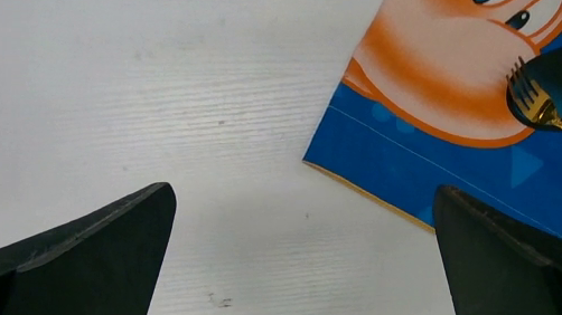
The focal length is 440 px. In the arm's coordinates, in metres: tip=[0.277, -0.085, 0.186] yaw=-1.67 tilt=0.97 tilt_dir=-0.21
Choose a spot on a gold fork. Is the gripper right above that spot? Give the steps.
Gold fork: pixel (532, 101)
Spot straight below the gripper: (274, 183)
Error right in the image ≈ 0.203 m
Error up in the image ≈ 0.065 m
Image right, in the arm's axes = (cos(yaw), sin(yaw)) = (cos(-1.67), sin(-1.67)) = (-0.099, -0.995)
Image up, in the arm's axes = (-sin(yaw), cos(yaw)) = (0.995, -0.099)
Move = error right * image right + error up * image up = 0.203 * (-0.099, -0.995) + 0.065 * (0.995, -0.099) = (0.045, -0.208) m
New position = tip + move = (0.277, -0.085) + (0.045, -0.208) = (0.322, -0.293) m
Length of the move = sqrt(0.045^2 + (-0.208)^2) = 0.213 m
Lined up (within 0.02 m)? 0.213 >= 0.02, so no
